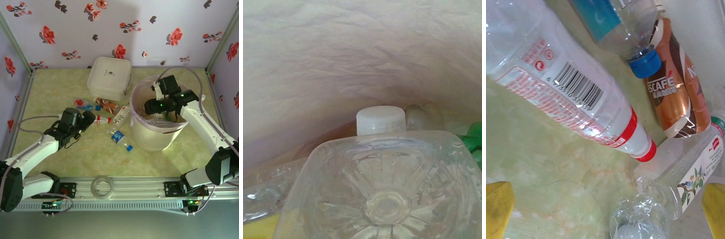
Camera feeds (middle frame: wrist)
[request] How far must the fingertips go to be at the white cap seen at 381,121?
[reply] 4.8 cm
